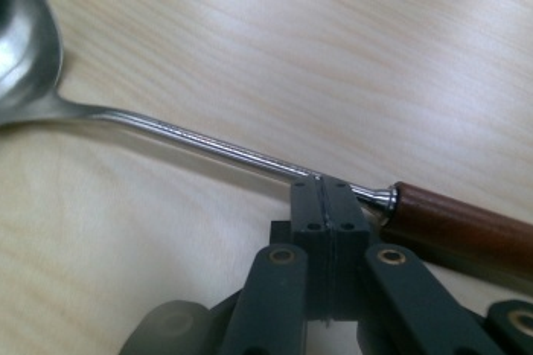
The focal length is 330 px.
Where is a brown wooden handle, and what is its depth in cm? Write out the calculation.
Pixel: (445, 226)
Endpoints: (495, 269), (511, 219)
Apparent size = sqrt((511 - 495)^2 + (269 - 219)^2) = 52 px
Physical size ≈ 1.7 cm
Distance = focal length * physical size / apparent size = 330 * 1.7 / 52 = 10.8 cm
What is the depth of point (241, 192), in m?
0.117
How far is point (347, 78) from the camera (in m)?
0.151
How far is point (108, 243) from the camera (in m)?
0.103
